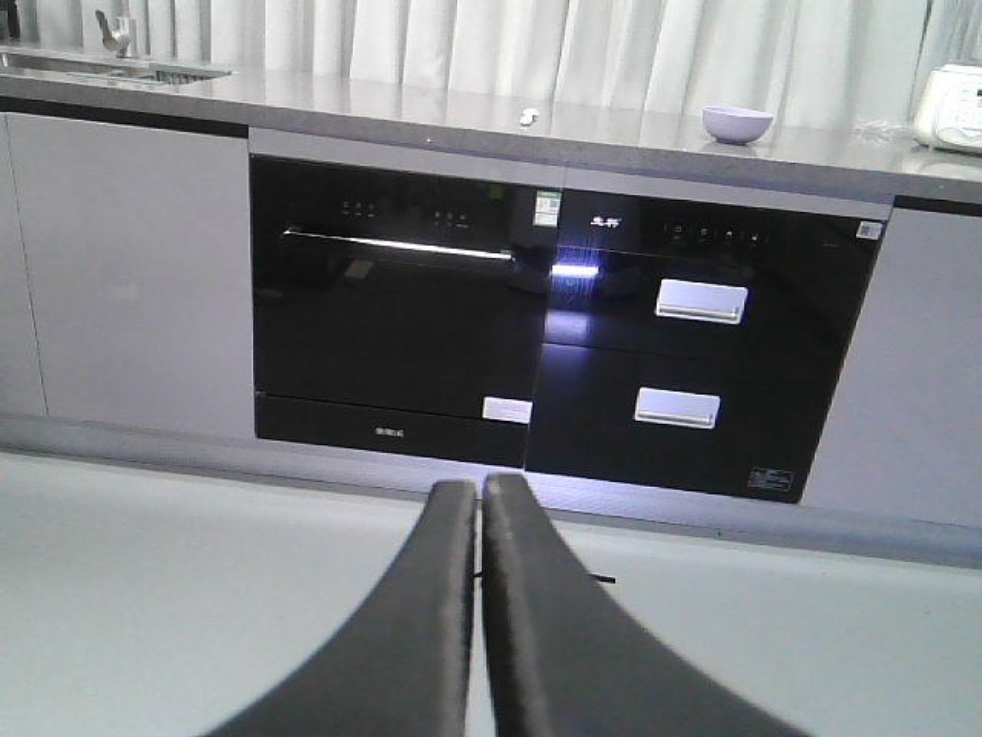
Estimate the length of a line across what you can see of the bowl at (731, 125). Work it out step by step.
Real size: about 11.5 cm
Edge pixels: (705, 125), (769, 125)
Size in the image = 769 - 705 = 64 px
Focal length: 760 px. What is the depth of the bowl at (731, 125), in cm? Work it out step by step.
Depth = focal length * real size / size in the image = 760 * 11.5 / 64 = 136.6 cm
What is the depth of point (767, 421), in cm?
155.8
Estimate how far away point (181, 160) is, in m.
1.425
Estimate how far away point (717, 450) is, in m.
1.595
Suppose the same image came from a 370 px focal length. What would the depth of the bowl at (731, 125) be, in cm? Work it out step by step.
Depth = focal length * real size / size in the image = 370 * 11.5 / 64 = 66.5 cm
